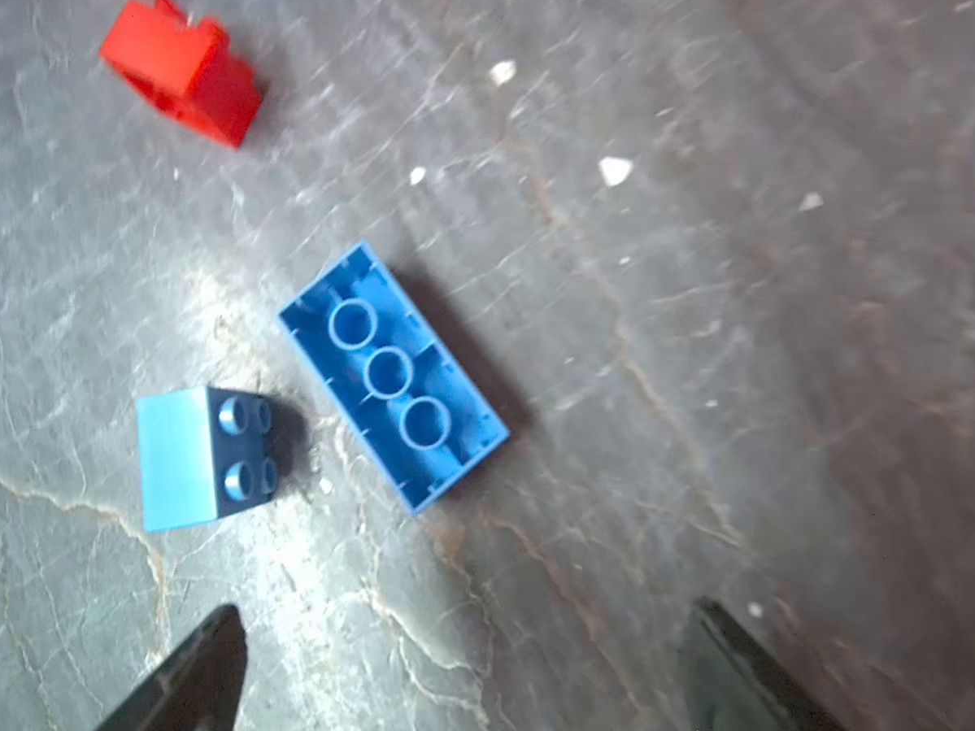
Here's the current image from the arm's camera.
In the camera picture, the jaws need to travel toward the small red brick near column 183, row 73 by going up.
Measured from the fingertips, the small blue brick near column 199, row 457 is 0.08 meters away.
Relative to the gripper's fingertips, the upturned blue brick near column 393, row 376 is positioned 0.02 meters to the left, 0.01 meters up and 0.07 meters forward.
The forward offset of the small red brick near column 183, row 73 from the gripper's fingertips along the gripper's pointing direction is 0.11 meters.
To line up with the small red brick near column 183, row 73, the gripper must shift left.
